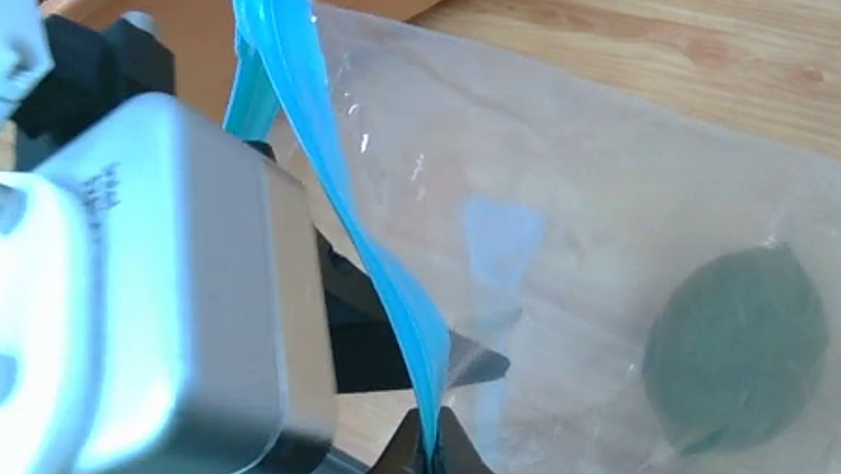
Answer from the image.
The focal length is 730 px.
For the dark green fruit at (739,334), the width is 83 millimeters.
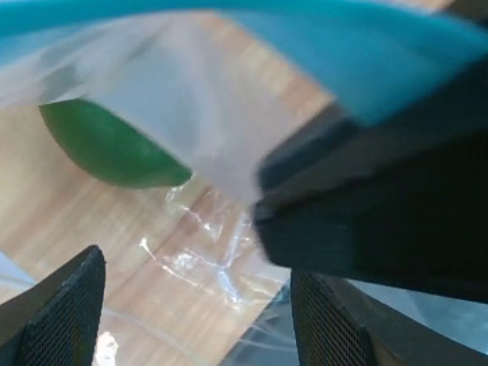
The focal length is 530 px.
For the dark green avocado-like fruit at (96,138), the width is 29 millimeters.
